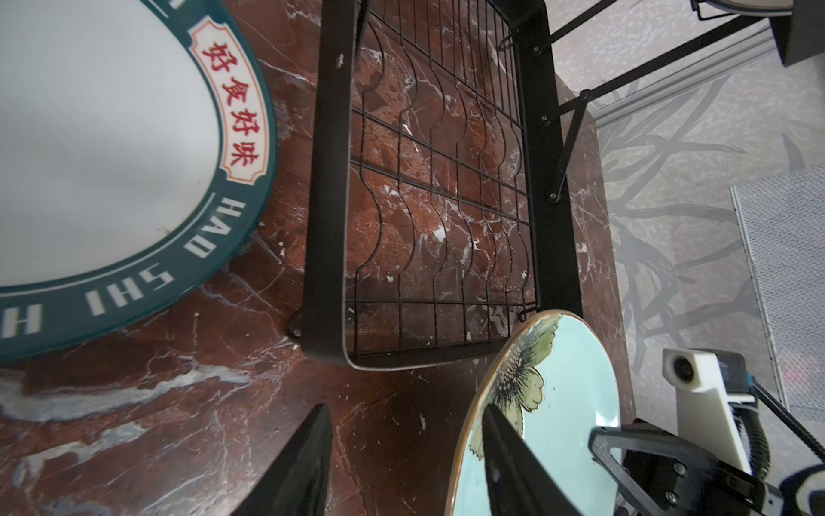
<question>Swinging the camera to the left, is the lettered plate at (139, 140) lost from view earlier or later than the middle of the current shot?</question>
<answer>later</answer>
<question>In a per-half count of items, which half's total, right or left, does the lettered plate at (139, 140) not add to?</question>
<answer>right</answer>
